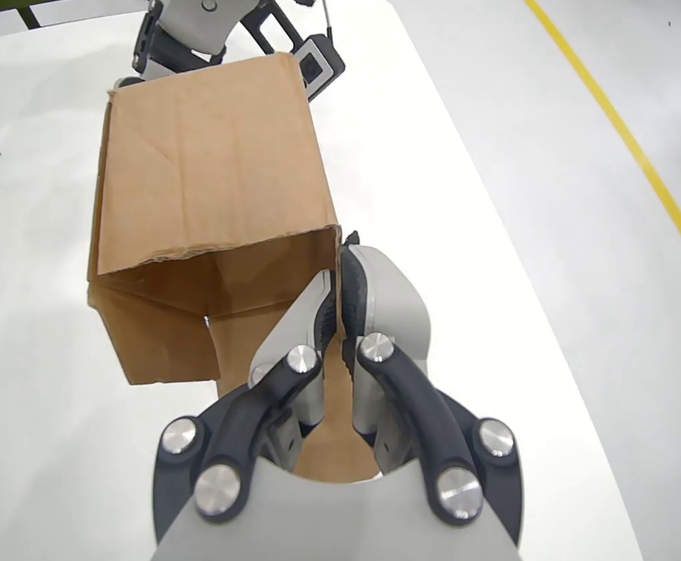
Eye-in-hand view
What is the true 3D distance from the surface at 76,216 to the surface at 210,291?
0.25 m.
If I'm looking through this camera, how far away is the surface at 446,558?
0.05 m.
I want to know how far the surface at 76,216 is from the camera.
0.32 m.
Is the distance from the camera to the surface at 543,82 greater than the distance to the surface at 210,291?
Yep.
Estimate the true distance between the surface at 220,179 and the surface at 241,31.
0.45 m.
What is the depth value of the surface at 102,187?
0.11 m.
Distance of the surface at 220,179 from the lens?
0.11 m.
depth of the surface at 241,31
0.42 m.
